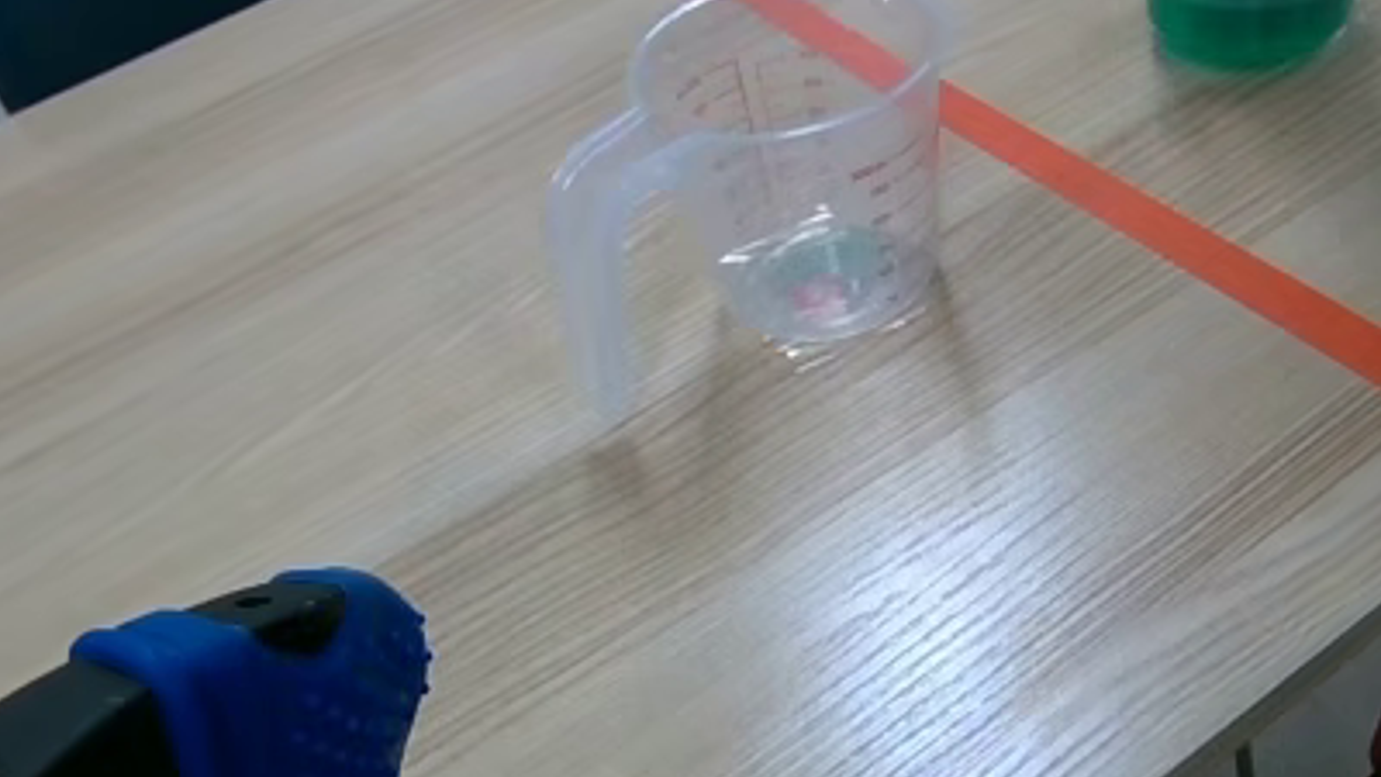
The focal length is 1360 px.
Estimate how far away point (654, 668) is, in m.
0.361
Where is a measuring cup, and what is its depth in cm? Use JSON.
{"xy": [792, 160], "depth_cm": 37.1}
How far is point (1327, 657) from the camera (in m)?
0.339
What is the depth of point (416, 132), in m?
0.555
